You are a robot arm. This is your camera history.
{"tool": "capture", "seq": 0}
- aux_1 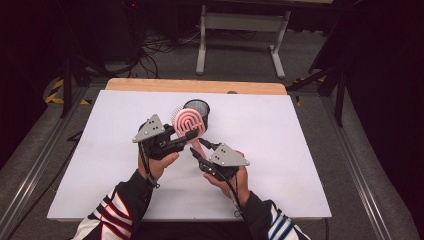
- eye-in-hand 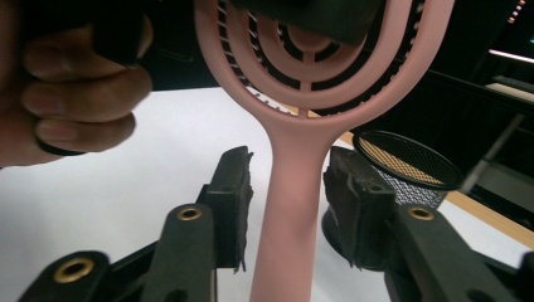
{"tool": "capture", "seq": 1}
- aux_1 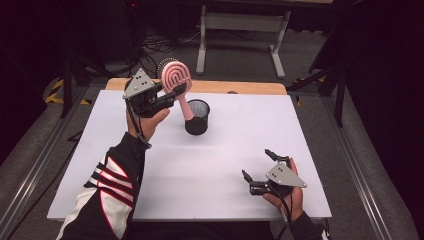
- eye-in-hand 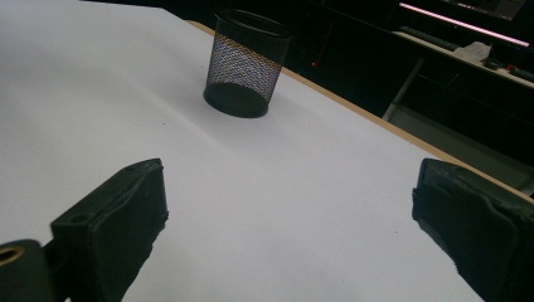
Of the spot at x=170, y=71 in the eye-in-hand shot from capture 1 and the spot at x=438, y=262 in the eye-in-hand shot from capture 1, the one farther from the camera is the spot at x=170, y=71 in the eye-in-hand shot from capture 1.
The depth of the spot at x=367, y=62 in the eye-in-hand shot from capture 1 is 168.0cm.
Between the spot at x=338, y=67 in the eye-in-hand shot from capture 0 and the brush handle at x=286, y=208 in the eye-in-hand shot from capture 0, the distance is 4.9cm.
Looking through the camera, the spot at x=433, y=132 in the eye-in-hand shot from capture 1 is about 154.1cm away.
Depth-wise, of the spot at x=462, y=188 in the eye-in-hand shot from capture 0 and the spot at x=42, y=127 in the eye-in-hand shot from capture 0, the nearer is the spot at x=42, y=127 in the eye-in-hand shot from capture 0.
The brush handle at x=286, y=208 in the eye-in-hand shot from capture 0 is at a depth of 8.9cm.
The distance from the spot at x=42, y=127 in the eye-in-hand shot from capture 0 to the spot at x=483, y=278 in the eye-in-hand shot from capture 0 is 13.3cm.
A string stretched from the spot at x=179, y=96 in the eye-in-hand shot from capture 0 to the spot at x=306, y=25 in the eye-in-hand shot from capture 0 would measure 45.7cm.
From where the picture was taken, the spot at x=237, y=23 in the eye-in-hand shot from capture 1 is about 26.0cm away.
